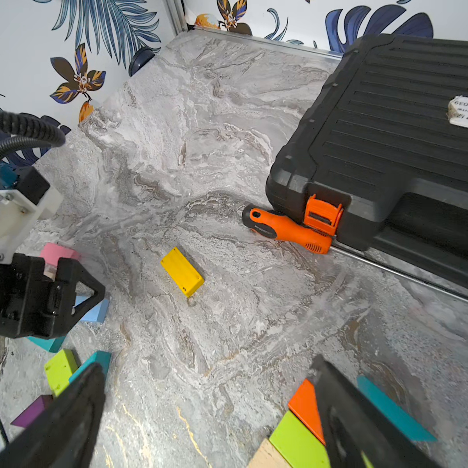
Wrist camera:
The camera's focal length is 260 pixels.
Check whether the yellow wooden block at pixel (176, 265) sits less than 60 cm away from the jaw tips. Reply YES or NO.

YES.

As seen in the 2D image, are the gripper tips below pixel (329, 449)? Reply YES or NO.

NO.

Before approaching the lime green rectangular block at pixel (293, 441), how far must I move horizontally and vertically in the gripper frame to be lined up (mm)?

Right by 72 mm / down by 169 mm.

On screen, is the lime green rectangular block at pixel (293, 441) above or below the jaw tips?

Below.

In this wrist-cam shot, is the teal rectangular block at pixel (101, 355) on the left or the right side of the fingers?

Left.

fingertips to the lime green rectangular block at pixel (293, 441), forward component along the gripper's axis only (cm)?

About 6.5 cm.

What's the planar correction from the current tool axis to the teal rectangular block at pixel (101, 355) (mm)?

Left by 127 mm / down by 168 mm.

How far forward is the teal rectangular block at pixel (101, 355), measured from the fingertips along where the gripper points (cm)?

About 14.6 cm.

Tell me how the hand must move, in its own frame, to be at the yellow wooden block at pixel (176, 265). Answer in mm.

Left by 46 mm / down by 104 mm / forward by 221 mm.

